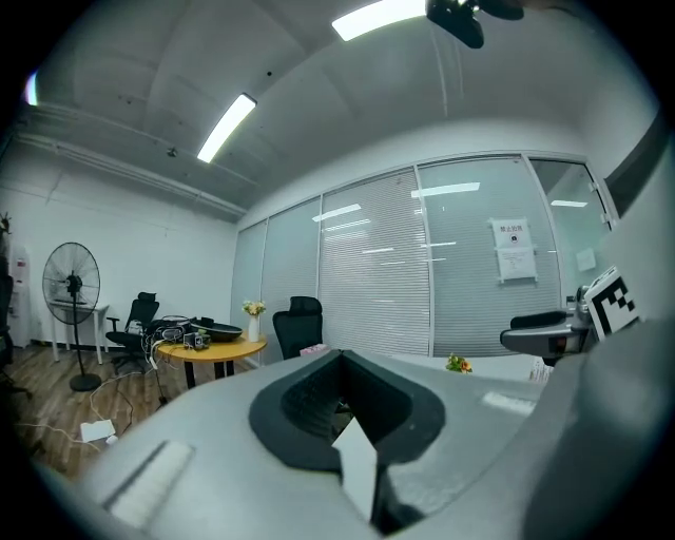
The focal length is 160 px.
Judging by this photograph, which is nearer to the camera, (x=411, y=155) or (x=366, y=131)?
(x=411, y=155)

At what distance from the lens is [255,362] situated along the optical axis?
2051 mm

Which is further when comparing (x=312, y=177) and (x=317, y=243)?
(x=312, y=177)

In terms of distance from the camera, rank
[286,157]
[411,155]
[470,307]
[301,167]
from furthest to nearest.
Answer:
[286,157], [301,167], [411,155], [470,307]

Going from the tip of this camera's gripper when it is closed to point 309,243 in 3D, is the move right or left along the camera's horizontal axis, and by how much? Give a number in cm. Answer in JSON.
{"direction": "left", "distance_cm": 35.6}

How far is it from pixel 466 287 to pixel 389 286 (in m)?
0.58

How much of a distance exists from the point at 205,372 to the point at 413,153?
3526 mm

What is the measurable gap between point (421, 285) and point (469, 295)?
0.37m

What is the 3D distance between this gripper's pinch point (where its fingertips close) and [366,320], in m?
1.27

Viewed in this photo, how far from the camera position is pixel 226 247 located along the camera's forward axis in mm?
2658

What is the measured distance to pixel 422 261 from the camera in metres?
1.15

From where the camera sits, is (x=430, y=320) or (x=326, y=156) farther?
(x=326, y=156)

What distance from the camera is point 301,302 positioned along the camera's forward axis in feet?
4.31

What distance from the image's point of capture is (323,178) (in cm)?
178.6

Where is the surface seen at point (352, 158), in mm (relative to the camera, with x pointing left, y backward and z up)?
(-142, -1609, 1324)

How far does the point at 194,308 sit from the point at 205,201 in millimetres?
1817

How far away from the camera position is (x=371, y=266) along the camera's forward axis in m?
1.36

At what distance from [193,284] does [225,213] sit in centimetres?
150.5

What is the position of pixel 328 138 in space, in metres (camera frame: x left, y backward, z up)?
(0.169, -1.863, 1.909)

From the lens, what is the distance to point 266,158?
2314 mm

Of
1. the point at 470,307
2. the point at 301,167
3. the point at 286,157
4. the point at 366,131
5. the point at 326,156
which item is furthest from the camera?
the point at 286,157

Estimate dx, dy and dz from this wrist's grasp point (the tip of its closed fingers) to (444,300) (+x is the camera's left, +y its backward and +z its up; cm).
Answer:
(-75.4, -92.9, -14.5)

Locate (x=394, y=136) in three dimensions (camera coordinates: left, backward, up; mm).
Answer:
(-592, -1370, 1488)

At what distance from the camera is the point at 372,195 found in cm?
143.7

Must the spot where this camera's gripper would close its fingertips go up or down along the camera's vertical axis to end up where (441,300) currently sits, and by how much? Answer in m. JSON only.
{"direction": "down", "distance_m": 0.146}

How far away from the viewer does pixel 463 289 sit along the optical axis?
0.98 meters

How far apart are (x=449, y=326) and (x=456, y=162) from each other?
138.3 cm
